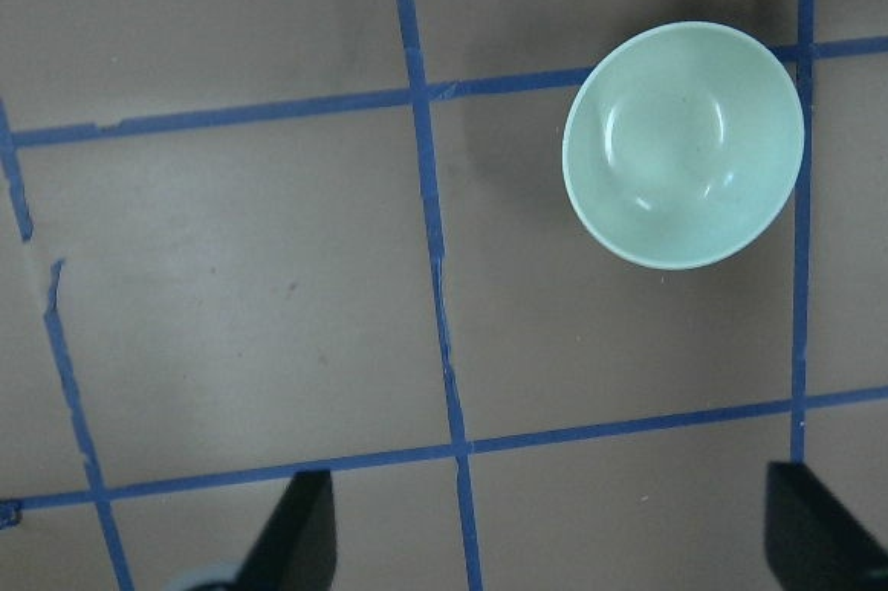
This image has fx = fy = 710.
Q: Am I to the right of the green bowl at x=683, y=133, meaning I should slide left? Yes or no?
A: No
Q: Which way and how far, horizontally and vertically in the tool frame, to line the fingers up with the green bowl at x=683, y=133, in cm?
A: The alignment correction needed for the green bowl at x=683, y=133 in the tool frame is 10.6 cm right and 8.2 cm up.
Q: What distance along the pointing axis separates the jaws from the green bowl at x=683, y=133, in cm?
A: In the gripper's forward direction, the gap from the tips to the green bowl at x=683, y=133 measures 29.3 cm.
